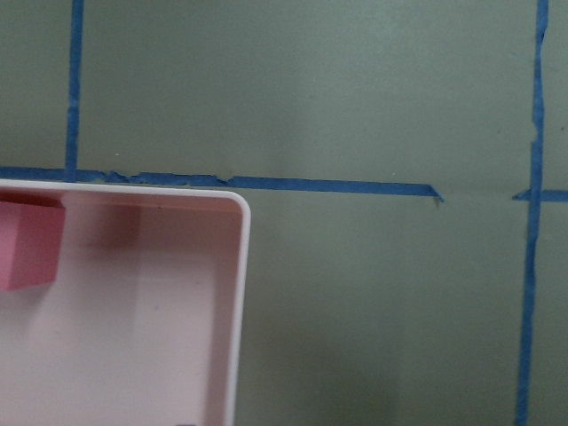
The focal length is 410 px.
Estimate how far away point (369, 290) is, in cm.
35.1
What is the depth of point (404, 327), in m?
0.351
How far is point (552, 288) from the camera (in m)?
0.351
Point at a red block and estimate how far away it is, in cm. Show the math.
Pixel: (30, 228)
Endpoints: (32, 205), (32, 285)
Size in the image = 285 - 205 = 80 px
True size ≈ 6.2 cm
Depth = focal length × true size / size in the image = 410 × 6.2 / 80 = 31.8 cm
